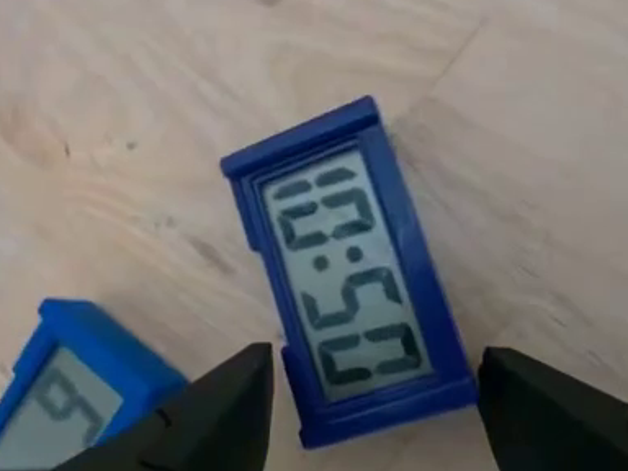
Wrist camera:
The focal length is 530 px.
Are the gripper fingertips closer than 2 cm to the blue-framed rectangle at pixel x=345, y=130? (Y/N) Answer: N.
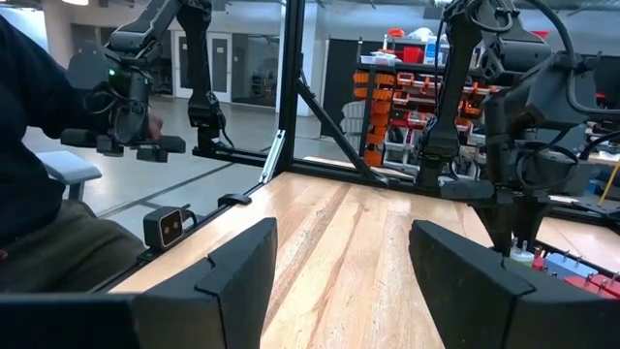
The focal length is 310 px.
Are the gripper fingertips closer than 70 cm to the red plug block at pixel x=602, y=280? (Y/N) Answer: Y.
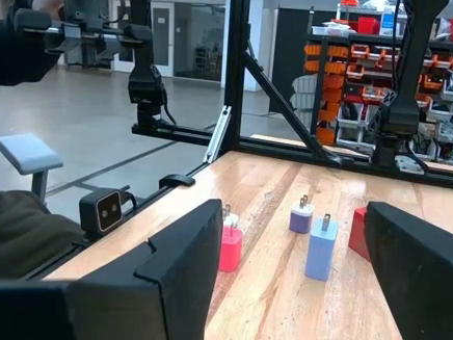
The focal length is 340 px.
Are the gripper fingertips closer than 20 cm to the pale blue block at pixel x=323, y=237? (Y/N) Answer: N.
